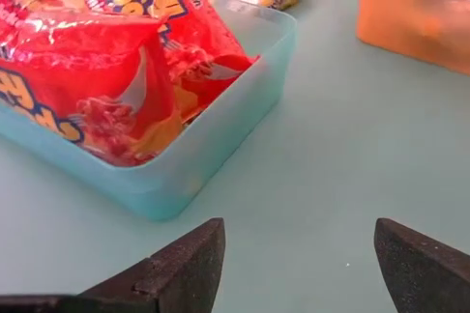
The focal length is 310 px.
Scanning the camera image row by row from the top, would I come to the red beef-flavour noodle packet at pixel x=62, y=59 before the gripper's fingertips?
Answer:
Yes.
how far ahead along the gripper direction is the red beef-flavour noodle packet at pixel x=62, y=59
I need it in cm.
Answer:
About 6.7 cm, forward only.
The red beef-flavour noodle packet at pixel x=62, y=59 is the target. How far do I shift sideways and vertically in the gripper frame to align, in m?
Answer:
You'd move 0.114 m left and 0.058 m up.
